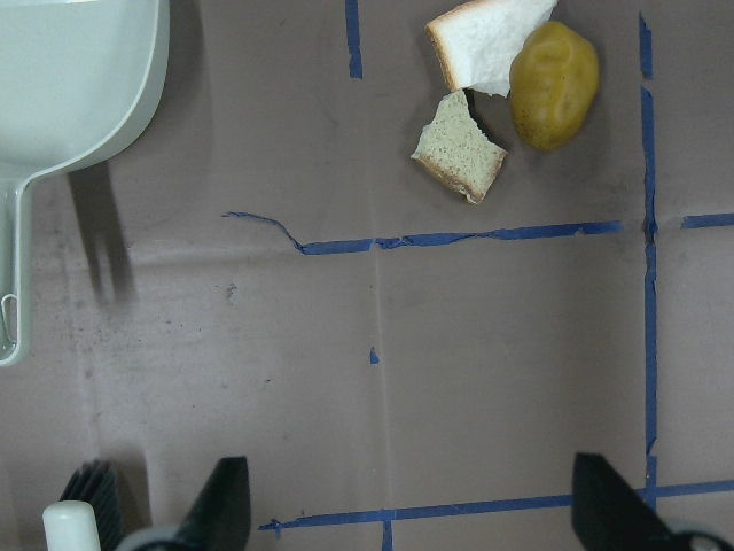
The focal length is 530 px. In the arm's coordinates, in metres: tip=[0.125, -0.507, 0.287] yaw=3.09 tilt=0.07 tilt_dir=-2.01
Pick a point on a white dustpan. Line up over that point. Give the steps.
White dustpan: at (83, 63)
Going straight down, the gripper lands at: (375, 328)
Gap right in the picture ≈ -0.230 m
Gap up in the picture ≈ 0.220 m
Picture right, in the arm's axes = (cos(yaw), sin(yaw)) = (cos(3.09), sin(3.09)) = (-0.999, 0.052)
Picture up, in the arm's axes = (-sin(yaw), cos(yaw)) = (-0.052, -0.999)
Move = gap right × picture right + gap up × picture up = -0.230 × (-0.999, 0.052) + 0.220 × (-0.052, -0.999) = (0.218, -0.232) m
New position = tip + move = (0.125, -0.507) + (0.218, -0.232) = (0.343, -0.739) m
Distance to move = √(0.218² + (-0.232)²) = 0.318 m
Lined up before the move (within 0.02 m)? 0.318 ≥ 0.02, so no
